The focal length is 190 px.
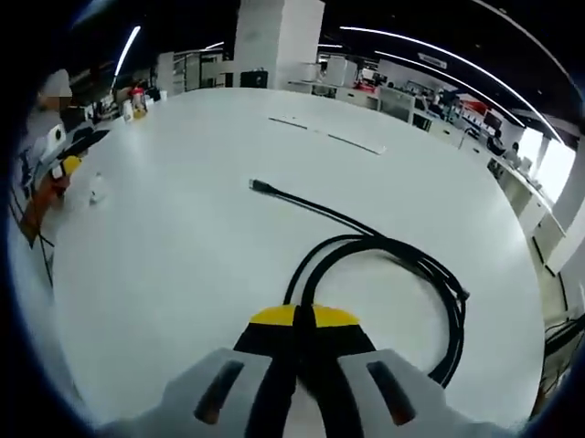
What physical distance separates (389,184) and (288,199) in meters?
0.157

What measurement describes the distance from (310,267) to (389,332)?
83 mm

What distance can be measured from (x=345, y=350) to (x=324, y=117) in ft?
1.911

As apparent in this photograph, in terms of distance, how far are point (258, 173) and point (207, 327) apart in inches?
7.71

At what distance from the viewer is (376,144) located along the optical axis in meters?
0.387

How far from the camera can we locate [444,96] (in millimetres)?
3547

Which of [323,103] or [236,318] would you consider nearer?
[236,318]

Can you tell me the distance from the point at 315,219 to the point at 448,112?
19.606ft

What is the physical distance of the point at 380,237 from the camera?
0.556 ft

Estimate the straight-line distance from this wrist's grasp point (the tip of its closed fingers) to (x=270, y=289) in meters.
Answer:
0.037

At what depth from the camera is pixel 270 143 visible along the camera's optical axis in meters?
0.324

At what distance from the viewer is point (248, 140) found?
0.328 meters

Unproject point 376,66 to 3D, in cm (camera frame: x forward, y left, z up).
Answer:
(475.6, -255.0, 550.9)

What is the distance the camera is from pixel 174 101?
2.852 feet

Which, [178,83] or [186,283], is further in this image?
[178,83]

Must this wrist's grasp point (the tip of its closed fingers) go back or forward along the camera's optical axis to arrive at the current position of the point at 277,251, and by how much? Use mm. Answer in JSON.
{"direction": "forward", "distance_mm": 34}

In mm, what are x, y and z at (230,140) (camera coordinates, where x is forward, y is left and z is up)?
(326, 139, 155)

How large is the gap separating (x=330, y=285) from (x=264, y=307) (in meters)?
0.053

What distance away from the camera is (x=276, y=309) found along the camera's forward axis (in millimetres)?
101

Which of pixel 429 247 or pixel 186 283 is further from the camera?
pixel 429 247

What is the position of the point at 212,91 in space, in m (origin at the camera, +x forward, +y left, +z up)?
(1.080, 0.685, 0.981)

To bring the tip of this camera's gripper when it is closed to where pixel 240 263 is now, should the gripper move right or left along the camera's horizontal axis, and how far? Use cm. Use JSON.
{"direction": "left", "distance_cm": 6.2}

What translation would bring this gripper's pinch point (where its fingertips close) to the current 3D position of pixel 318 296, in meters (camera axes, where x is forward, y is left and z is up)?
(0.008, 0.000, 0.000)

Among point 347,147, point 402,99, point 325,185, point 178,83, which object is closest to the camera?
point 325,185

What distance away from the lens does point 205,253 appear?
0.150 metres

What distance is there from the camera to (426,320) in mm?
120

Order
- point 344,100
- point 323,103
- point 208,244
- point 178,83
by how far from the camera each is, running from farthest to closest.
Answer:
point 178,83 > point 344,100 > point 323,103 > point 208,244
